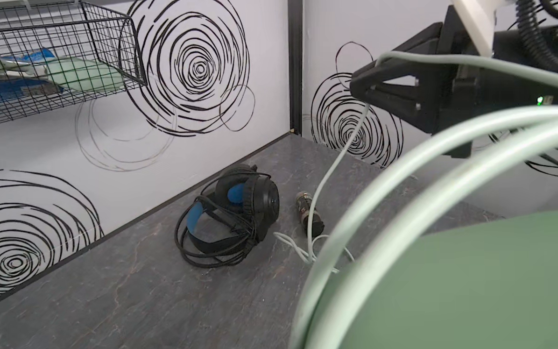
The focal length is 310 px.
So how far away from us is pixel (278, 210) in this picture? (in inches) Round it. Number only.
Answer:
26
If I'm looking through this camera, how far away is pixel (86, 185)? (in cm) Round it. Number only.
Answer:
65
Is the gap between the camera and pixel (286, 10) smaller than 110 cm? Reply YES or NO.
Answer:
YES
